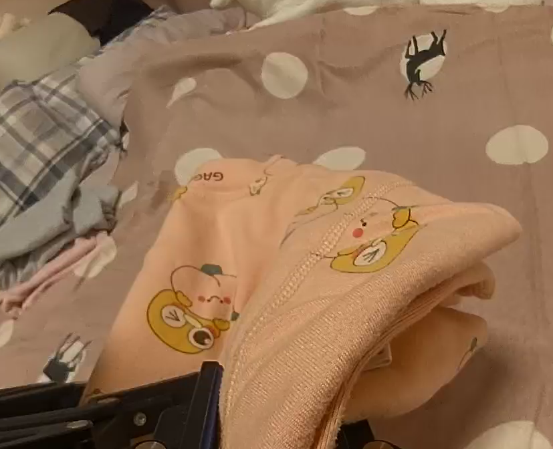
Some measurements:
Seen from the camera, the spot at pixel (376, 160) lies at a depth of 42.9 cm.
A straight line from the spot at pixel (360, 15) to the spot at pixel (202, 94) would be 26.1 cm long.
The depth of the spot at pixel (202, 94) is 59.2 cm.
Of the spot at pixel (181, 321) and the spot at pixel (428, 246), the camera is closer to the spot at pixel (428, 246).
